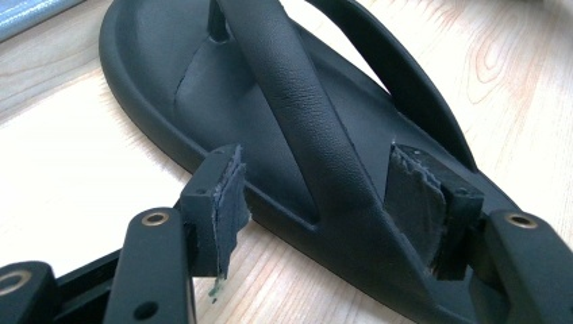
Operator: Next: depth of the spot at pixel (280, 236) minus depth of the strap at pixel (297, 115).
Robot: Approx. 4.2 cm.
Operator: What margin of depth does the spot at pixel (338, 39) have over the spot at pixel (81, 196)?
Robot: Approx. 8.4 cm.
Operator: Is the distance from the camera to the spot at pixel (446, 300) smaller than the distance from the camera to the spot at pixel (543, 227)?
Robot: No.
Operator: From the spot at pixel (81, 196), how far is the strap at pixel (297, 115)?
Robot: Approx. 10.8 cm.
Operator: Report the point-to-point distance between the spot at pixel (543, 227) and the spot at pixel (280, 236).
Robot: Approx. 10.1 cm.
Operator: Of the spot at pixel (515, 56) and the spot at pixel (364, 230), which lies nearer to the camera?
Robot: The spot at pixel (364, 230).
